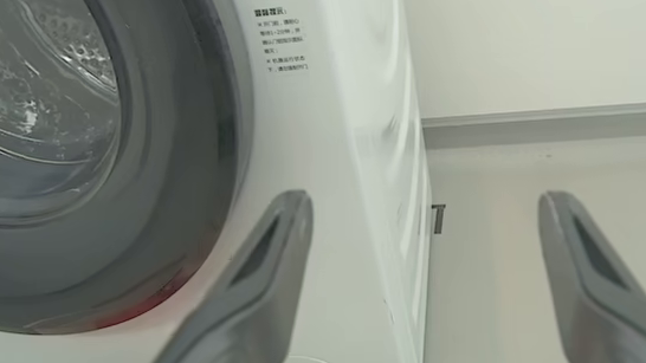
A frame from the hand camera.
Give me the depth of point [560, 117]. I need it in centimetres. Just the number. 98.5
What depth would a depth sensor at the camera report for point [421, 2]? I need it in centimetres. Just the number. 92.6
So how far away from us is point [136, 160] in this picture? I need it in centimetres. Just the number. 44.2
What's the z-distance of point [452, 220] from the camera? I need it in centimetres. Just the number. 88.2
